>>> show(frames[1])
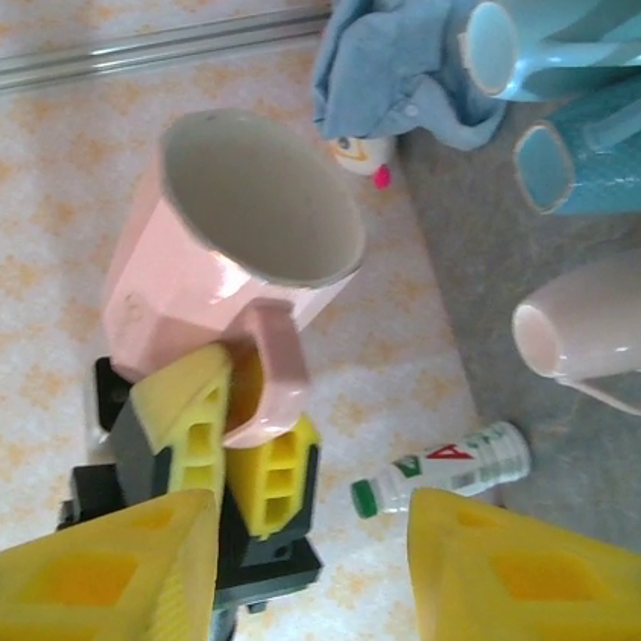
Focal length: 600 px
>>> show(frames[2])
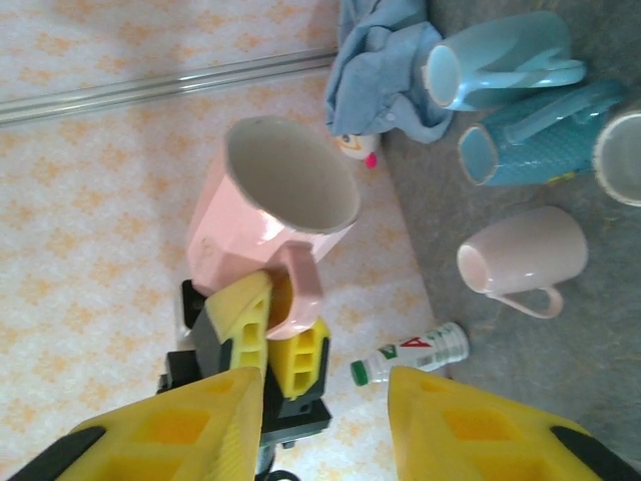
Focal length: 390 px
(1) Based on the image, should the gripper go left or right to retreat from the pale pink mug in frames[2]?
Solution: Left
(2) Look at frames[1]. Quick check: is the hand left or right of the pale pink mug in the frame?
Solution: Left
